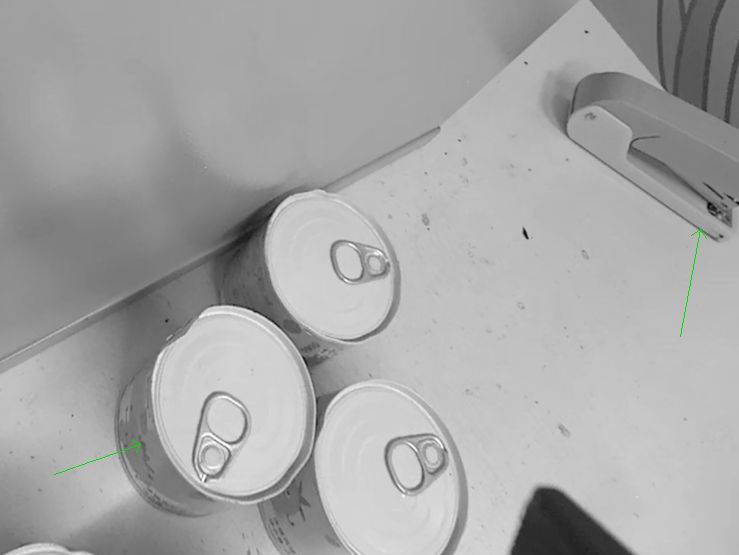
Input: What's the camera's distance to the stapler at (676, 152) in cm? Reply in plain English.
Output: That's 57.2 cm.
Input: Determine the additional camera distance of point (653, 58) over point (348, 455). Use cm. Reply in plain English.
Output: Roughly 41.1 cm.
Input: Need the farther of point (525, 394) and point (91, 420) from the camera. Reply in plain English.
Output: I'd go with point (525, 394).
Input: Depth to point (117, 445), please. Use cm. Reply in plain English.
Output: Depth: 32.9 cm.
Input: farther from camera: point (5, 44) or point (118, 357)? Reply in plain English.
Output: Point (118, 357) lies farther out.
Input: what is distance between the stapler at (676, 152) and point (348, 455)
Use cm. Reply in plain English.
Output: I'd say 36.9 cm.
